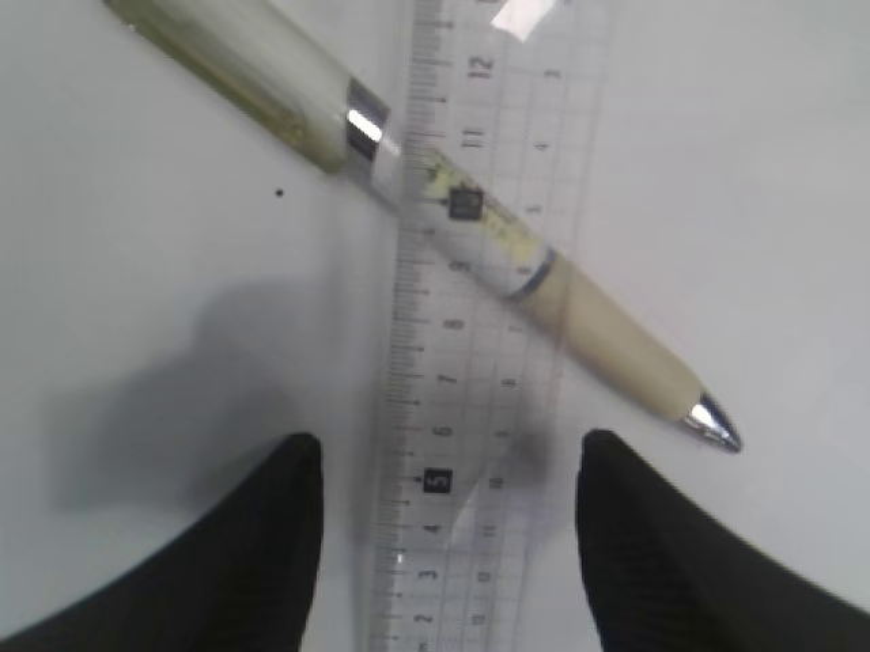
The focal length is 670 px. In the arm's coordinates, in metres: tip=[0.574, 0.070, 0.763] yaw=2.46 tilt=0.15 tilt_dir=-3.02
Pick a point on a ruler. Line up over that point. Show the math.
Ruler: at (506, 80)
Spot straight below the gripper: (445, 468)
Error right in the image ≈ 0.010 m
Error up in the image ≈ 0.069 m
Image right, in the arm's axes = (cos(yaw), sin(yaw)) = (cos(2.46), sin(2.46)) = (-0.777, 0.630)
Image up, in the arm's axes = (-sin(yaw), cos(yaw)) = (-0.630, -0.777)
Move = error right × image right + error up × image up = 0.010 × (-0.777, 0.630) + 0.069 × (-0.630, -0.777) = (-0.051, -0.047) m
Goal = tip + move = (0.574, 0.070) + (-0.051, -0.047) = (0.523, 0.023) m
Length of the move = √((-0.051)² + (-0.047)²) = 0.069 m
Lined up already (within 0.02 m)? 0.069 ≥ 0.02, so no
